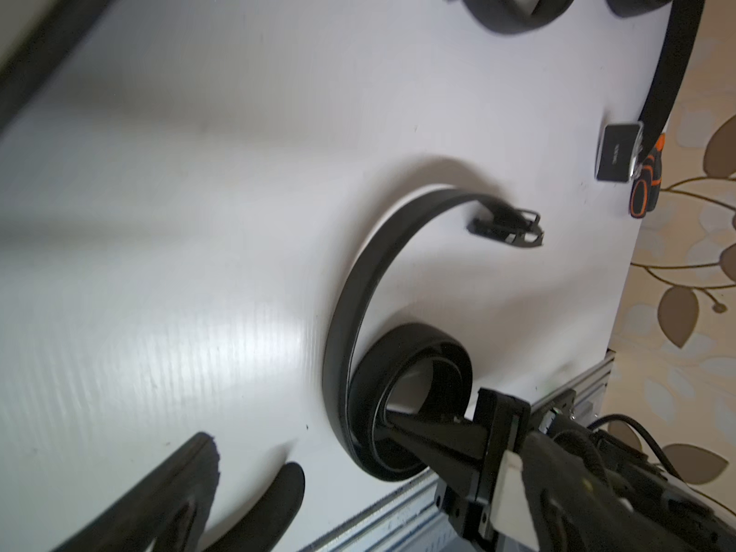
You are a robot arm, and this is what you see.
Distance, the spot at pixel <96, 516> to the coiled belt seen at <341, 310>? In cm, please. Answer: 16.6
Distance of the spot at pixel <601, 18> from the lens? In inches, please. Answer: 12.7
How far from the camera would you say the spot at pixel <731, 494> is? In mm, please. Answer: 543
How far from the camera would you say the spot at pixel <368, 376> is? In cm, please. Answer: 23.2
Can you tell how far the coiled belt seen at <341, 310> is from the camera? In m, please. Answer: 0.215
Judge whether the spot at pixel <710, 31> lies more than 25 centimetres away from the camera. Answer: yep
